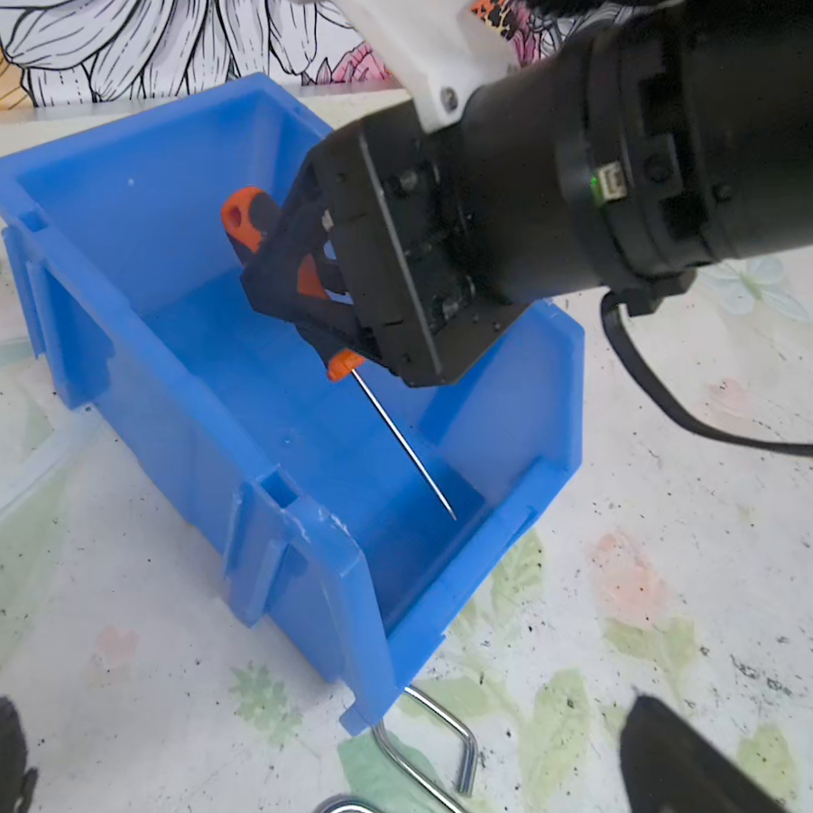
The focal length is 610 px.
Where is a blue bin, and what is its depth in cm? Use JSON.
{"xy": [267, 473], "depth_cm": 18.7}
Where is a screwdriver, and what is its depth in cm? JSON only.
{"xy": [339, 364], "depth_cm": 21.7}
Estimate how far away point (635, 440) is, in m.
0.379
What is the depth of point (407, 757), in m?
0.254
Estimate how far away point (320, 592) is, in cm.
21.3
